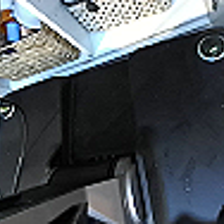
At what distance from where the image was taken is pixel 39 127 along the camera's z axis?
1.770 feet

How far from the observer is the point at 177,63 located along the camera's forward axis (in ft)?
1.418

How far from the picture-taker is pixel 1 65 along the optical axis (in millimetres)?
693

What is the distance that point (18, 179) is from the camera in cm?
52.5

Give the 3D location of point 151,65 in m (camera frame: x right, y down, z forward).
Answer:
(0.087, -0.103, 0.457)

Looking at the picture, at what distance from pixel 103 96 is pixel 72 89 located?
0.100 metres

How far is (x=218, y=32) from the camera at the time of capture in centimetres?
40.6

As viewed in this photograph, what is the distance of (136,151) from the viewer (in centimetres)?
38.6

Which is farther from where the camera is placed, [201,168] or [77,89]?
[77,89]

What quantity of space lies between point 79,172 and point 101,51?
0.477 m

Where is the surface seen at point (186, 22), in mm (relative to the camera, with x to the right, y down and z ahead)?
(232, -276, 635)

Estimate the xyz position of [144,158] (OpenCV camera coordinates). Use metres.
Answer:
(0.061, 0.088, 0.389)

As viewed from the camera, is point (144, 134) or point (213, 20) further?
point (213, 20)

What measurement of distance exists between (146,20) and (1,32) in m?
0.559

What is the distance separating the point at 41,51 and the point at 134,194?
52.4cm

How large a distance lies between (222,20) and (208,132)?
0.326 metres

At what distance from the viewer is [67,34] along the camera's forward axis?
22.99 inches

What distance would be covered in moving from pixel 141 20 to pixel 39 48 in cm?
34.0

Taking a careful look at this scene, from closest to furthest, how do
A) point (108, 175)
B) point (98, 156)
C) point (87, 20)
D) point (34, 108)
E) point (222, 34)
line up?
point (108, 175), point (222, 34), point (98, 156), point (34, 108), point (87, 20)

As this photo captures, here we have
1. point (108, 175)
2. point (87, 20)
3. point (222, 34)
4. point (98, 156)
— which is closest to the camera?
point (108, 175)

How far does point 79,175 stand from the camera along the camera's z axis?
1.210 feet

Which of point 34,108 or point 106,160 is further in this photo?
point 34,108

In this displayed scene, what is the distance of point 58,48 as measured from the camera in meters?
0.664
